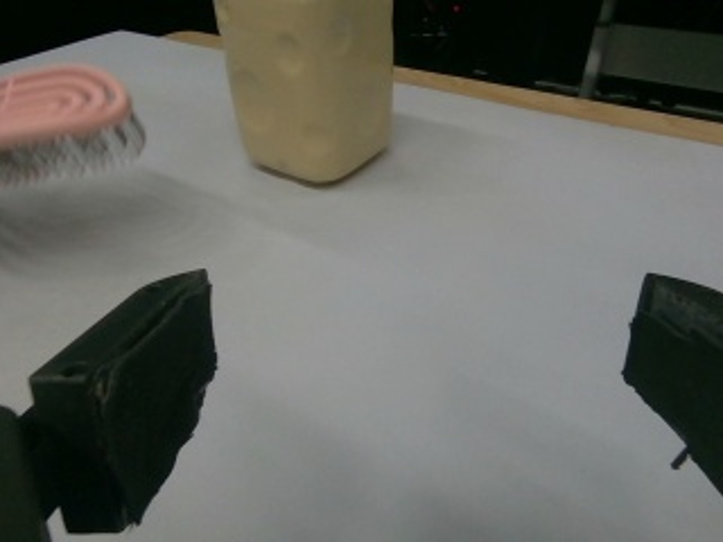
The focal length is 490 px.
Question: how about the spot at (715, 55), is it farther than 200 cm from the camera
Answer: nope

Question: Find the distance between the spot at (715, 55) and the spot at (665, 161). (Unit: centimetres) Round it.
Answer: 138 cm

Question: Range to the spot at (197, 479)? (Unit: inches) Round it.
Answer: 7 in

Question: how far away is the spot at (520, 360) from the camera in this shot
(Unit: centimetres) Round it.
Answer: 20 cm

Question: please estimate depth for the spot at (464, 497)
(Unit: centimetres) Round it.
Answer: 16 cm

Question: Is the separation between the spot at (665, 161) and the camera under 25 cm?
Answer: nope

